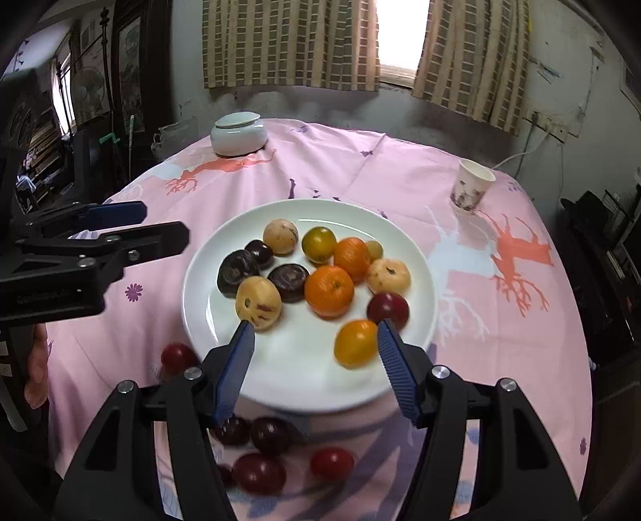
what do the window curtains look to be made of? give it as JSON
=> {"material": "fabric"}
The yellow-orange fruit seen at [355, 343] or the spot at pixel [117, 185], which one's closer?
=> the yellow-orange fruit seen at [355, 343]
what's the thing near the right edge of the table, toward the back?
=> It's a small patterned cup, likely paper.
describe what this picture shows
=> A gripper reaches over a table with a pink patterned cloth, where small fruits and other round items sit on a white plate and a few more lie on the cloth, with curtained windows behind.
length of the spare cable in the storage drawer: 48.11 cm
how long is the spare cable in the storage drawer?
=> 48.11 cm
